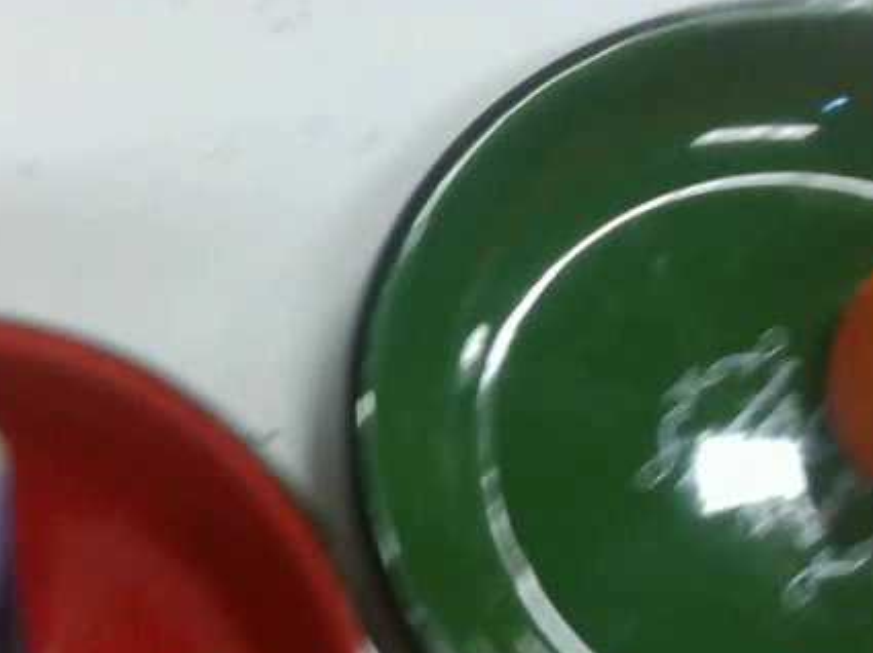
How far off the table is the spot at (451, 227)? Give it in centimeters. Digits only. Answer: 2.8
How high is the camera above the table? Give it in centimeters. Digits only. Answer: 29.8
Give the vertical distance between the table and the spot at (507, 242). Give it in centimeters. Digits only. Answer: 1.7
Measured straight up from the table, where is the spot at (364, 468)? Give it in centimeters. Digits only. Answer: 3.0
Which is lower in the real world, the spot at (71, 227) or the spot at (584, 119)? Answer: spot at (71, 227)
